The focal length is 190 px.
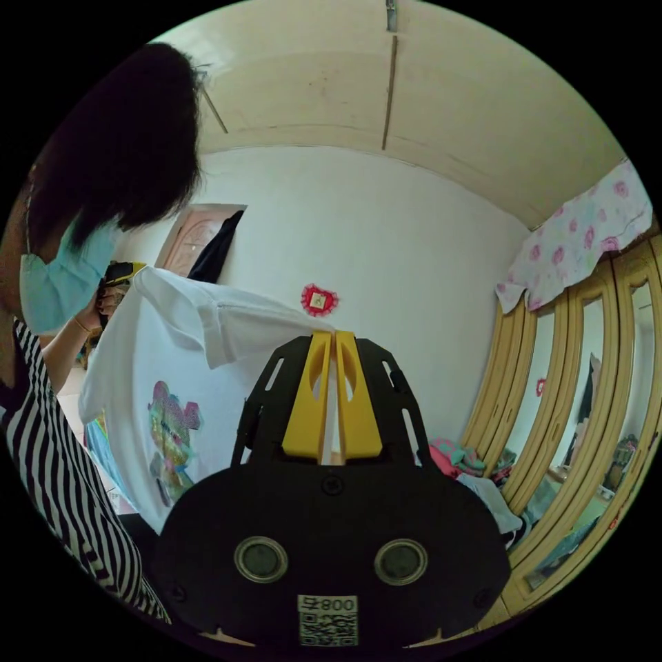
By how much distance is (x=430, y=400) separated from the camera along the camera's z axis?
1.637 metres

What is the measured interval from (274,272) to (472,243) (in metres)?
2.179

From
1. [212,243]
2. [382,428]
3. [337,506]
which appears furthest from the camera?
[212,243]

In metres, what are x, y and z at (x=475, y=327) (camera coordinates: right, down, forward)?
(1.428, -0.102, 1.645)

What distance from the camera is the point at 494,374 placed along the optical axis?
57.49 inches

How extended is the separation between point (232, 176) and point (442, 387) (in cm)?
370.9

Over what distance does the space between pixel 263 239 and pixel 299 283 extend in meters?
0.668

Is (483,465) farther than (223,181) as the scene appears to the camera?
No

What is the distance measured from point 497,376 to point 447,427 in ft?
2.251

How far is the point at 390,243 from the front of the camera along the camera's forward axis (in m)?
1.736

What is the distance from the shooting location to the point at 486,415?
1.366 m

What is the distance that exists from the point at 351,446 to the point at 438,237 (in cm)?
226.6

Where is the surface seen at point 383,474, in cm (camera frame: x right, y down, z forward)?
(1.5, 4.1, 4.8)

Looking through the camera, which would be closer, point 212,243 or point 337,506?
point 337,506

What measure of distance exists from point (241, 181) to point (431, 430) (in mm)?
3716

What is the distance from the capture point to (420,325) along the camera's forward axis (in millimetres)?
1678

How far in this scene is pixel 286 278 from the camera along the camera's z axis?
178.1 cm

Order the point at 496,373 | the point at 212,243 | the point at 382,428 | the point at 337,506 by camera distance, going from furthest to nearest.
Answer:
the point at 212,243
the point at 496,373
the point at 382,428
the point at 337,506

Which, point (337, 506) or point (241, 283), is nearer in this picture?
point (337, 506)

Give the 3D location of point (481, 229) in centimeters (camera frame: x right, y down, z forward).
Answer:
(177.1, -129.0, 169.8)

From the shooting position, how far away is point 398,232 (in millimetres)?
1740

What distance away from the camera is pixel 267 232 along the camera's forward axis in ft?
6.002

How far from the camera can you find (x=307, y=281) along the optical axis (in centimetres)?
176.9
